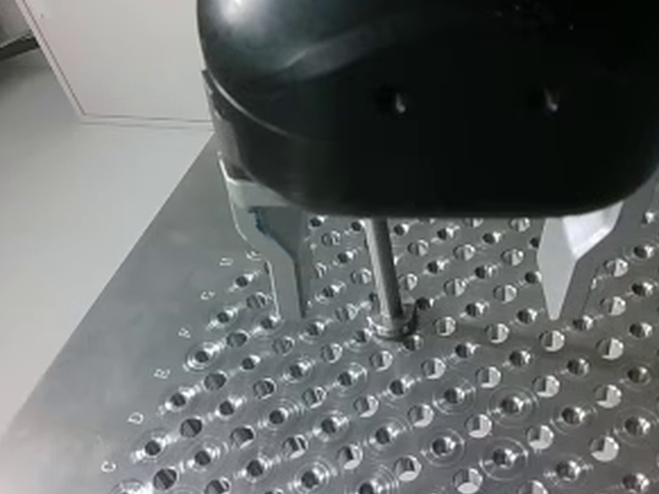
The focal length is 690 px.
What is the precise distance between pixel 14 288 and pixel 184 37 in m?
0.618

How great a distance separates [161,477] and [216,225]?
0.127m

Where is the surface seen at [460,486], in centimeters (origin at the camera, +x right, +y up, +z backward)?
(4.2, -7.6, -21.5)

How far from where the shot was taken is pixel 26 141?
1771mm

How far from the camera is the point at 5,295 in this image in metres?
1.394

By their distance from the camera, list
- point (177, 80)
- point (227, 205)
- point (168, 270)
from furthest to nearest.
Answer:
point (177, 80), point (227, 205), point (168, 270)

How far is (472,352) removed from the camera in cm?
25.3

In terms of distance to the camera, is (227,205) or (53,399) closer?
(53,399)

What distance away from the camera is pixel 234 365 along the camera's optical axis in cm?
26.7

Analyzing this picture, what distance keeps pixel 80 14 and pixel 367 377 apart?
1476 millimetres

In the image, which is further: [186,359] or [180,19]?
[180,19]

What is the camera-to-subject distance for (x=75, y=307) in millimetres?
1332

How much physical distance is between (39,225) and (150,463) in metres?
1.404

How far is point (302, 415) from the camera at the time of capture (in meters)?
0.245

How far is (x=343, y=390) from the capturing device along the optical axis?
0.249 m

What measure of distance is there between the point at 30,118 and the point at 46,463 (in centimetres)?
177.0

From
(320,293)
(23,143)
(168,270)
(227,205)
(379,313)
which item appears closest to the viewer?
(379,313)

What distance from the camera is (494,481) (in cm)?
21.4

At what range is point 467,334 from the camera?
0.256 m

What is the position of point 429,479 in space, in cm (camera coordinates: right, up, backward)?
(3.2, -7.5, -21.8)

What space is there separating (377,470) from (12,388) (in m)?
1.159

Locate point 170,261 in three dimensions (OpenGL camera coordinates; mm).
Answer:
(-71, -7, -317)

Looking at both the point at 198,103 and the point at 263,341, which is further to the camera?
the point at 198,103
